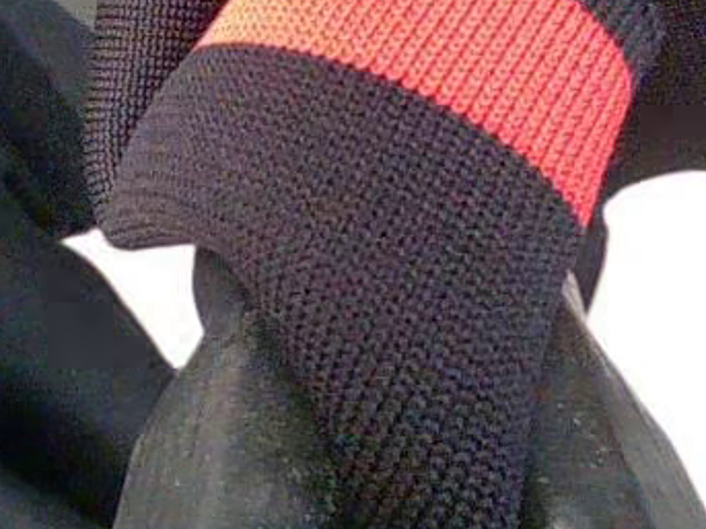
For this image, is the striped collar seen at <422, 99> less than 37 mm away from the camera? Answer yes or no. No.
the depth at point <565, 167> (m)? Roughly 0.068 m.
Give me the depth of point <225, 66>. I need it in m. Roughly 0.073 m.
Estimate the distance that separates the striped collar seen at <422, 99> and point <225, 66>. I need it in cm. Roughly 1.9 cm.
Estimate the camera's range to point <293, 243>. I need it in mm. Roughly 64 mm.
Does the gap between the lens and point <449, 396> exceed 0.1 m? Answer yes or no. No.
